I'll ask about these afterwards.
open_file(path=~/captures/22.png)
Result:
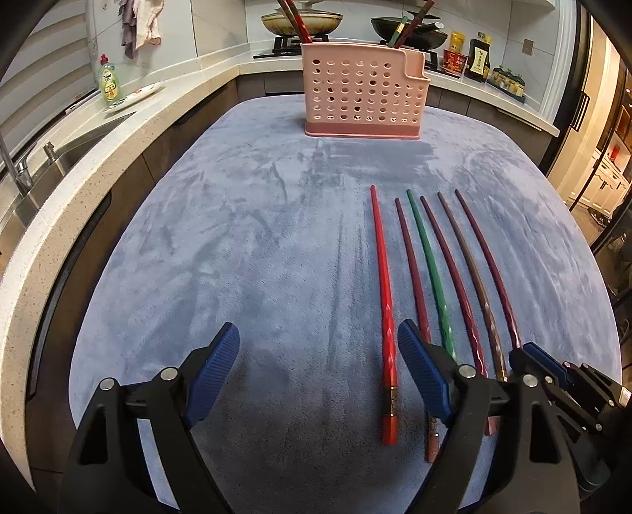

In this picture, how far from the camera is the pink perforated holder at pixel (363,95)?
~27.5 cm.
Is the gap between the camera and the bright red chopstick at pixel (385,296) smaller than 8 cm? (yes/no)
No.
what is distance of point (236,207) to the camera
~23.7 cm.
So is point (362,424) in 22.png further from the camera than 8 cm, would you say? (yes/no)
Yes.
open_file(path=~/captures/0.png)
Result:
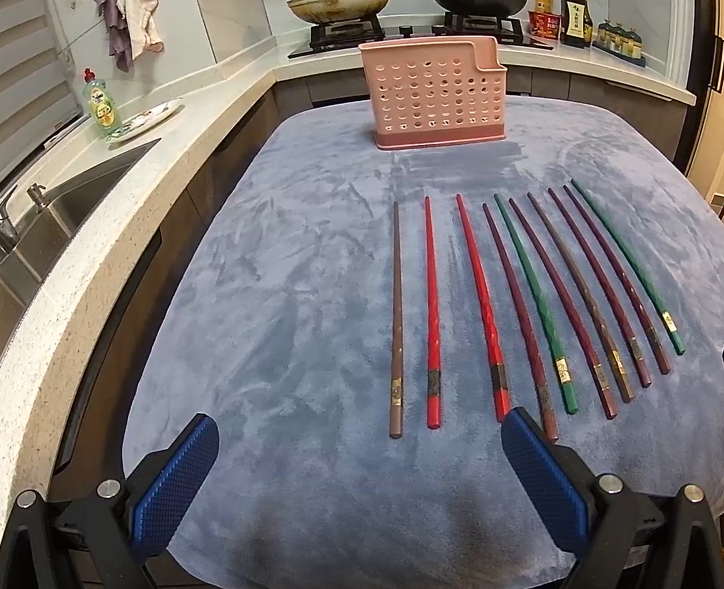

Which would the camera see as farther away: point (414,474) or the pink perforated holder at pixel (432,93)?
The pink perforated holder at pixel (432,93).
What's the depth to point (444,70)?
~35.1 cm.
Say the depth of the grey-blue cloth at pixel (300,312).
~27.6 cm.
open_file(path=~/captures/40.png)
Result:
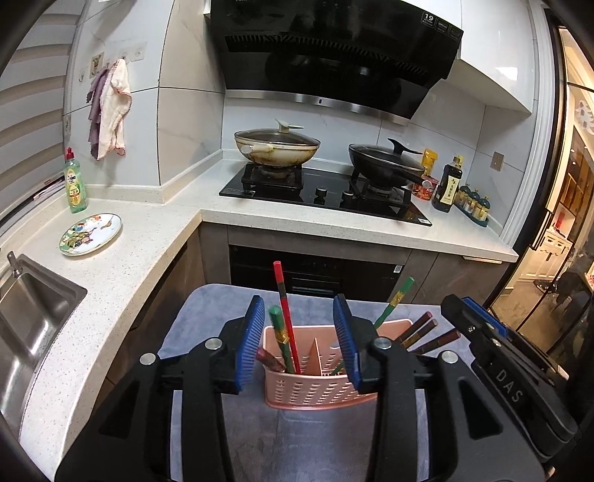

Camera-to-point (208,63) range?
~63.7 cm.
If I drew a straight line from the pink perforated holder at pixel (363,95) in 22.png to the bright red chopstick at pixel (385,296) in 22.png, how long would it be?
~26.9 cm.
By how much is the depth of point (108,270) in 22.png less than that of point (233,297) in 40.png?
25.9 cm.
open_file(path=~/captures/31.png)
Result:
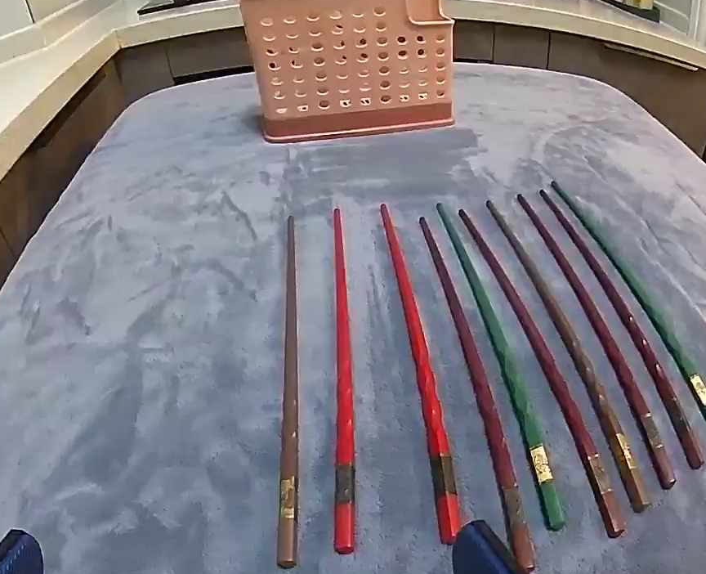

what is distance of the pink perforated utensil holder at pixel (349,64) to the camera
~41.0 cm.
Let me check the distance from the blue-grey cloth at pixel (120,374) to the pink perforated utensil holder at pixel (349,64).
~31.7 cm.
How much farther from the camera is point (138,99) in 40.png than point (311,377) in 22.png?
28.9 cm.
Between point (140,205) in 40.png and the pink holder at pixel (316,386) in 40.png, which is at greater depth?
Point (140,205) in 40.png.
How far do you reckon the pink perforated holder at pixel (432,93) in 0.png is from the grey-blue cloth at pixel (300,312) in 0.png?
~31.4 cm.
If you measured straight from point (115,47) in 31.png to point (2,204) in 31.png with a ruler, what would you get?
~46.4 cm.
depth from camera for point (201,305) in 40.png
~41.8 cm.
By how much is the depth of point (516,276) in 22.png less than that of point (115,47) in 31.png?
55.3 cm.
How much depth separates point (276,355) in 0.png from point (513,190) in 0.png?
~8.7 cm.
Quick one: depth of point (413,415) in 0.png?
~20.8 cm.
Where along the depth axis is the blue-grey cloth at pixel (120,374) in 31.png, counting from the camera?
~25.0 cm.
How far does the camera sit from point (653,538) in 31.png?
~18.0 cm.
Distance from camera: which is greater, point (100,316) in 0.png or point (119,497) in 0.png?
Point (100,316) in 0.png.
